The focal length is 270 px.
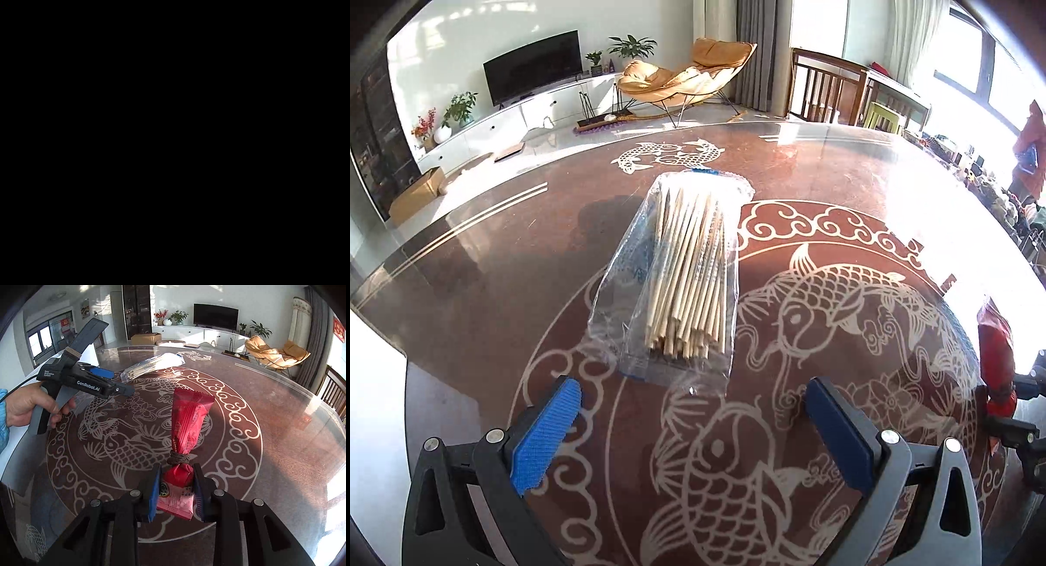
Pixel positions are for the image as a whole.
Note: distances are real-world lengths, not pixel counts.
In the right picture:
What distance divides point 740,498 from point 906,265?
0.20 meters

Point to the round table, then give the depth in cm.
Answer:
[849, 182], 22.7 cm

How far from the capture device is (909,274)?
6.11 inches

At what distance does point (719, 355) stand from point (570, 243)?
0.411 ft

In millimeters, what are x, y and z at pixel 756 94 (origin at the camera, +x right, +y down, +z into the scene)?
(570, -1835, 1793)

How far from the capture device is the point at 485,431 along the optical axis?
0.314 ft

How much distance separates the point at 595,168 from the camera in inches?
9.27

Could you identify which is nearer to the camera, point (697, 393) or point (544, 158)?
point (697, 393)

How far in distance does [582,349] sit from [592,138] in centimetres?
191.5

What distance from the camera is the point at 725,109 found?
1842mm

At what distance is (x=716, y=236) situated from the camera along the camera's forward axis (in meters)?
0.14

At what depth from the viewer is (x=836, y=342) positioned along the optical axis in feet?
0.41

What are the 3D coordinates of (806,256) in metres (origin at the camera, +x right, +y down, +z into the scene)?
(0.074, -0.029, 0.161)

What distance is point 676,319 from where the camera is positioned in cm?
12.0

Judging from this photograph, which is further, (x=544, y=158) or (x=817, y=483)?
(x=544, y=158)

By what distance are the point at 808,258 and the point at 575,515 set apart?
19.0 centimetres

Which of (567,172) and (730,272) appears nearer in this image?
(730,272)

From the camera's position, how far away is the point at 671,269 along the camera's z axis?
130mm
